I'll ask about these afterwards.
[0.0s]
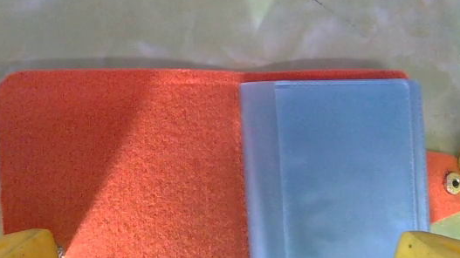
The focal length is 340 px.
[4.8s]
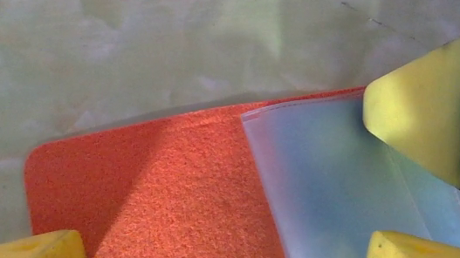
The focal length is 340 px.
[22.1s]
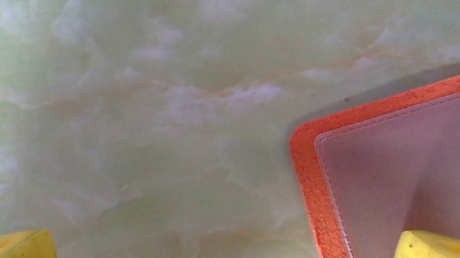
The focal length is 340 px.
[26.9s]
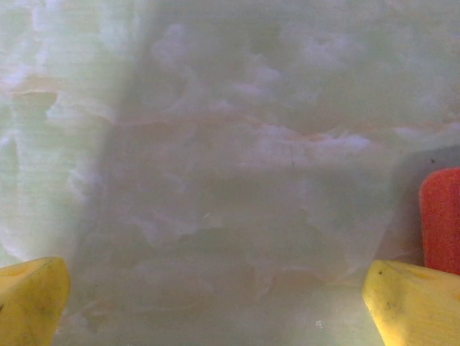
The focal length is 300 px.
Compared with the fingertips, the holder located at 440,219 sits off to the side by 2.4in to the right.
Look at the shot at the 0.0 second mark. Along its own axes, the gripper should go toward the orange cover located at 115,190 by 1.3in to the left and 0.2in up.
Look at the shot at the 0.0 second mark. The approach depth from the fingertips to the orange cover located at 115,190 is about 0.4in.
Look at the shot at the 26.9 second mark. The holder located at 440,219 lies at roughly 3.2in from the camera.
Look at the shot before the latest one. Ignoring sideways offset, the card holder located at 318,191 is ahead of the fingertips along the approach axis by 0.4in.
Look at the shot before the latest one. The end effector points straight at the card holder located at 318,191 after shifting 1.1in to the right and 0.2in up.
